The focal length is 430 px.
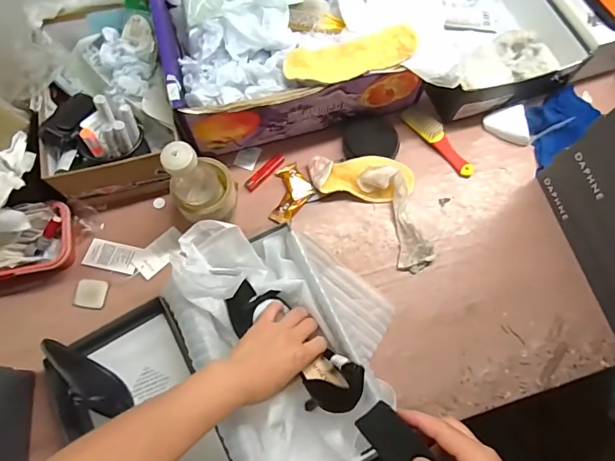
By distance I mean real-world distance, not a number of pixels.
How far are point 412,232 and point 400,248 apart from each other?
0.033 meters

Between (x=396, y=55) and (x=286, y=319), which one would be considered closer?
(x=286, y=319)

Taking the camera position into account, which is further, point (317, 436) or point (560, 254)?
point (560, 254)

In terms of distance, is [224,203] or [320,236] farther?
[320,236]

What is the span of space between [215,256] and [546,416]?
38.37 inches

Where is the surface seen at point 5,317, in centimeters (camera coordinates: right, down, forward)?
(-43.4, 12.2, 65.0)

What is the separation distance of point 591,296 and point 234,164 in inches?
23.44

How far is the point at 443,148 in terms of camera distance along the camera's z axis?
2.336 feet

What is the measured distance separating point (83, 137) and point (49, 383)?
1.049 feet

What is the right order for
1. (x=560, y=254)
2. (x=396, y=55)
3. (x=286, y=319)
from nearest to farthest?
(x=286, y=319), (x=396, y=55), (x=560, y=254)

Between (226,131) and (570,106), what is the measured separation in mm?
598

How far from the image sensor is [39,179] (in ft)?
1.934

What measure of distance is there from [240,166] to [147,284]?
230 millimetres

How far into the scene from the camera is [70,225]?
2.078 feet

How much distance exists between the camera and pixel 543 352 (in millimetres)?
622

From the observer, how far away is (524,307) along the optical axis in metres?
0.649

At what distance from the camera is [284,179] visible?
698 mm

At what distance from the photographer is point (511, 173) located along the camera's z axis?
709 millimetres

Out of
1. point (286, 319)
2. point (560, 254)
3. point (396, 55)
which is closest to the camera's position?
point (286, 319)

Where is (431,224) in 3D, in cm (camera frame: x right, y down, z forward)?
(20.0, -1.1, 68.5)

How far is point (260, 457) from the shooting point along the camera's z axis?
19.87 inches

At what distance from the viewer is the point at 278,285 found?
0.580 meters

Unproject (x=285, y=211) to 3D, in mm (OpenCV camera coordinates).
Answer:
(-33, -33, 676)
